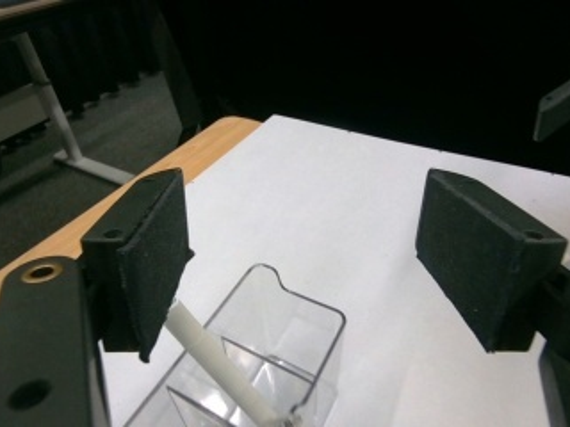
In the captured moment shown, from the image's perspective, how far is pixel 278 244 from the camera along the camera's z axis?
38.9cm

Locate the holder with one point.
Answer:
[255, 354]

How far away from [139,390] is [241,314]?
117 mm

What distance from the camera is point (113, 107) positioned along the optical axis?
2.293m

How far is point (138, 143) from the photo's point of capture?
6.303 feet

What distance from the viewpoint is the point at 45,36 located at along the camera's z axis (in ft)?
6.439

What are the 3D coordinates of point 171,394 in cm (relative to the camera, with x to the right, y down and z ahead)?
(-5.3, 8.5, 18.0)

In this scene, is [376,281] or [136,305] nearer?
[136,305]

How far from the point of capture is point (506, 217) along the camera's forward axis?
0.262 feet

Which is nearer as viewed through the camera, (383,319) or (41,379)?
(41,379)

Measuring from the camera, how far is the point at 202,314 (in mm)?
328

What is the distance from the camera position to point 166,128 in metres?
2.025

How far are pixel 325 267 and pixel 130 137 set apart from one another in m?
1.868

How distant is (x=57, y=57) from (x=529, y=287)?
2.506 m

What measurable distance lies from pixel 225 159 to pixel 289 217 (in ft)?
0.495

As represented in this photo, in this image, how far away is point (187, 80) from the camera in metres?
1.378

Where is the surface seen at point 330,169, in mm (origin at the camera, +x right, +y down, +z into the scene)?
(57, -55, 487)

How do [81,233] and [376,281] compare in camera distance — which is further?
[81,233]
